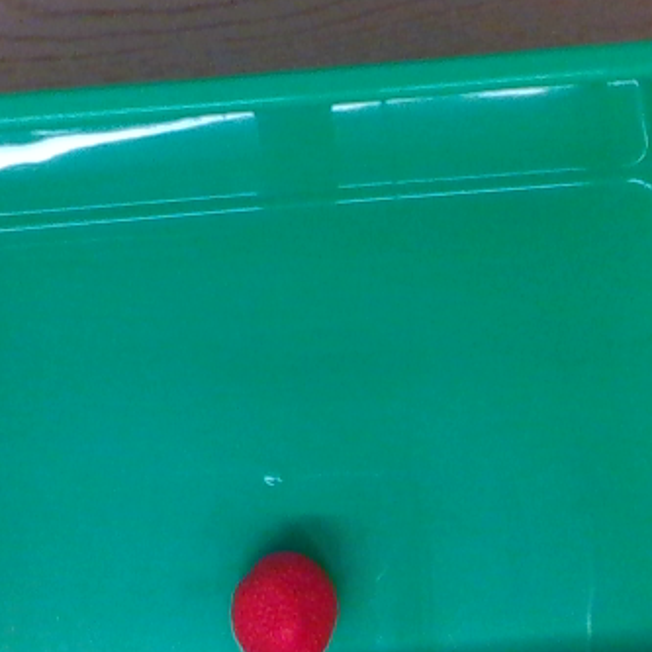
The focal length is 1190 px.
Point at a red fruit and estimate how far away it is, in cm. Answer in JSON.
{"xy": [284, 613], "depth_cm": 29.7}
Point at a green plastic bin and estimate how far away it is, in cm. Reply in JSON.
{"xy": [506, 335], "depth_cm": 31.5}
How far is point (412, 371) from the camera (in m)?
0.32
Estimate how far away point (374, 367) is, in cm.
31.6
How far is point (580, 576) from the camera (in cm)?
31.8
